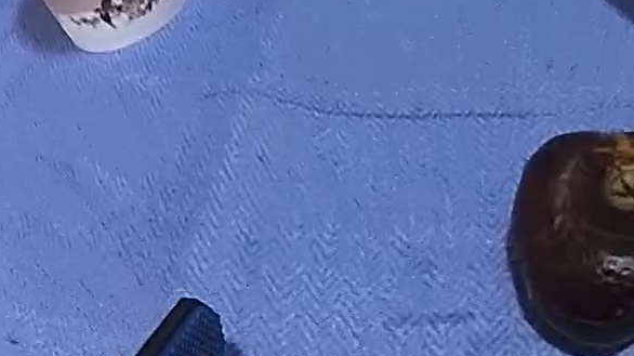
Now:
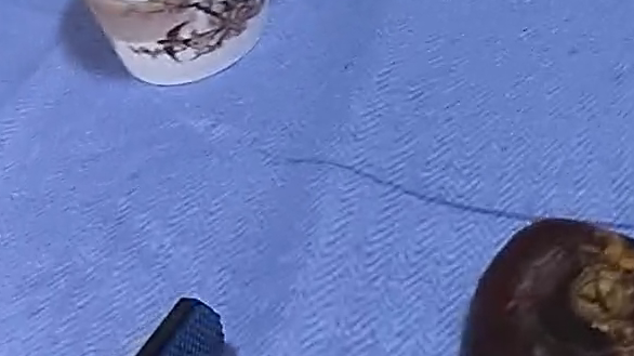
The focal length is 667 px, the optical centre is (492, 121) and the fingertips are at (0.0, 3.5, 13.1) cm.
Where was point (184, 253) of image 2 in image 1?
[121, 183]
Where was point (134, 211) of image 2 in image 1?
[80, 156]
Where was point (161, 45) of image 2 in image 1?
[98, 14]
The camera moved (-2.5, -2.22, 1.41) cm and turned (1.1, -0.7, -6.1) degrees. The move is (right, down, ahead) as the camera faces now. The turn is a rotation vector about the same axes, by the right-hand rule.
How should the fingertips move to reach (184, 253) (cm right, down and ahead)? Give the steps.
Same point in image 1: (121, 183)
Lens distortion: too large to triangulate
Estimated depth ~ 14.3 cm
Right of the camera ~ -7.3 cm
Down from the camera ~ 3.1 cm
Offset = (right, down, depth) - fingertips = (-7.3, 3.1, 14.3) - (0.0, 3.5, 13.1) = (-7.3, -0.4, 1.2) cm
Between the fingers? no
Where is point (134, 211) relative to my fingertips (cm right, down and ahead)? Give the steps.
Same point in image 1: (80, 156)
Lens distortion: too large to triangulate
Estimated depth ~ 15.0 cm
Right of the camera ~ -9.0 cm
Down from the camera ~ 2.3 cm
Offset = (right, down, depth) - fingertips = (-9.0, 2.3, 15.0) - (0.0, 3.5, 13.1) = (-9.0, -1.2, 1.9) cm
Between the fingers? no
